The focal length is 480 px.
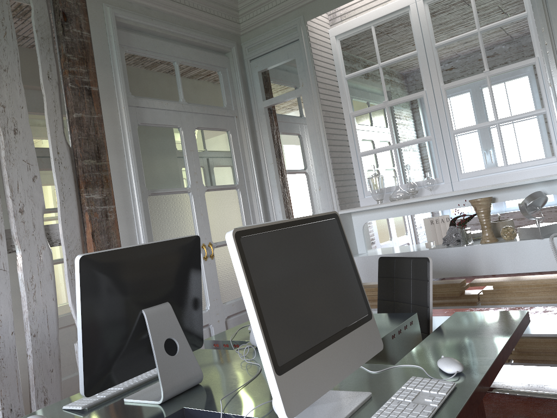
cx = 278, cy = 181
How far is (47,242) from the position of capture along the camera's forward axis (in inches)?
97.7

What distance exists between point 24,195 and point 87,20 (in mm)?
1128

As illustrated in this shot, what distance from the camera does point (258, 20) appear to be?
3849mm

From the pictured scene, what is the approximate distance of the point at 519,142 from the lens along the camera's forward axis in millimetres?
3148

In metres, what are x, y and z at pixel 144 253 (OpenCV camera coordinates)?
(-0.43, 0.23, 1.56)

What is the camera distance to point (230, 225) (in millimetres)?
3630

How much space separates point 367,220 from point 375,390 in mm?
2402

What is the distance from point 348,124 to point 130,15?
180cm

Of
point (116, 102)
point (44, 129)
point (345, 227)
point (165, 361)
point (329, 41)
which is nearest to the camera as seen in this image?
point (165, 361)

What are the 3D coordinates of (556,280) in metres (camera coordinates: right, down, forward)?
(1.58, 0.56, 2.74)

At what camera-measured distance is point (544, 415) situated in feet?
8.15

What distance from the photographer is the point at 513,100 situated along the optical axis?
3.16 metres

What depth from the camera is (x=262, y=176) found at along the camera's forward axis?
3951 mm

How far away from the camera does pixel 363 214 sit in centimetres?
365

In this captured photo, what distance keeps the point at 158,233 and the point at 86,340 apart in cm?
170

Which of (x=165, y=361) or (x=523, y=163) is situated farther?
(x=523, y=163)

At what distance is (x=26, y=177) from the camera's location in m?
2.46

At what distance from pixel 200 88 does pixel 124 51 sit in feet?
2.24

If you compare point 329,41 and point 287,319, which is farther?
point 329,41

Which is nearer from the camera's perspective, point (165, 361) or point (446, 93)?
point (165, 361)

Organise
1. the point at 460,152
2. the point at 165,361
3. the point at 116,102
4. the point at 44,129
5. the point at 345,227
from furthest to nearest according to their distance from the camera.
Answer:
the point at 44,129
the point at 345,227
the point at 460,152
the point at 116,102
the point at 165,361

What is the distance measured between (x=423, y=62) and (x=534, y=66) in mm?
723

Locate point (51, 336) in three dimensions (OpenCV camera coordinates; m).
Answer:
(-1.14, 0.77, 2.42)
